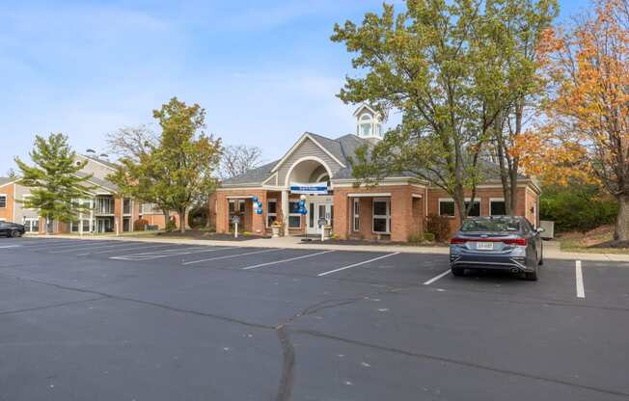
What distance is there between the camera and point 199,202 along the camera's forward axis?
37312 millimetres

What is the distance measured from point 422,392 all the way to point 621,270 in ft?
35.1

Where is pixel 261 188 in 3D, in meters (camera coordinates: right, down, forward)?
(-3.38, -0.77, 27.27)

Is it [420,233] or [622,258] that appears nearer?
[622,258]

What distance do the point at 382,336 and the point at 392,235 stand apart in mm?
16916

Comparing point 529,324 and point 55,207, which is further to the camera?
point 55,207

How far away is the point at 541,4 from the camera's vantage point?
17.7 meters

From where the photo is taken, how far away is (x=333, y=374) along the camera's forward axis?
14.0ft

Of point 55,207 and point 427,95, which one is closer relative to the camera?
point 427,95

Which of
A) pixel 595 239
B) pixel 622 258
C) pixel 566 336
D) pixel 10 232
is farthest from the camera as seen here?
pixel 10 232

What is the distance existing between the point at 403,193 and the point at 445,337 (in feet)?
55.2

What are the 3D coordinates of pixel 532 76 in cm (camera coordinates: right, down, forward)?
(840, -479, 1639)

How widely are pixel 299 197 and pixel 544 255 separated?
55.1ft

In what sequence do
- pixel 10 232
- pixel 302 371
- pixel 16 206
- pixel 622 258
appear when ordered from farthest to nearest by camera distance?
pixel 16 206 → pixel 10 232 → pixel 622 258 → pixel 302 371

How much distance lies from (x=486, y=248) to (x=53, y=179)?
36922 millimetres

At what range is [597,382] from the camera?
4.06 meters

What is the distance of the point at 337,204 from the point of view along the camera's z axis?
78.8ft

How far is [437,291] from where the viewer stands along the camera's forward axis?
28.6 feet

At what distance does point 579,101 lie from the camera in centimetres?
1623

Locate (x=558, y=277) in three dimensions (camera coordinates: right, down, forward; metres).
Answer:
(6.00, 1.89, 10.45)

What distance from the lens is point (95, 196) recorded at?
41250 mm

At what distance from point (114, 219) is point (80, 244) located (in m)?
21.1

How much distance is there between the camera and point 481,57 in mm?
16312
